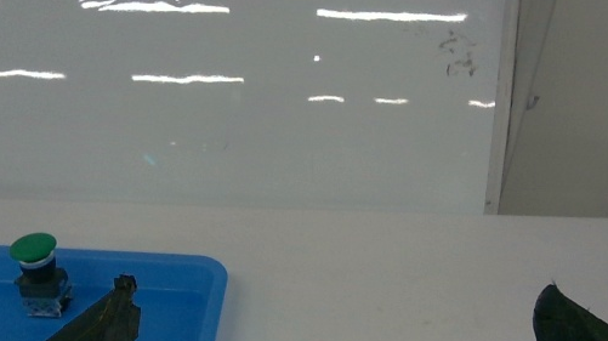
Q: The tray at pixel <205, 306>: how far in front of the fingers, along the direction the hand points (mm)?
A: 253 mm
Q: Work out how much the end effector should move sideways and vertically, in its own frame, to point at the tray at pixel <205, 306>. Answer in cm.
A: left 9.2 cm, down 23.7 cm
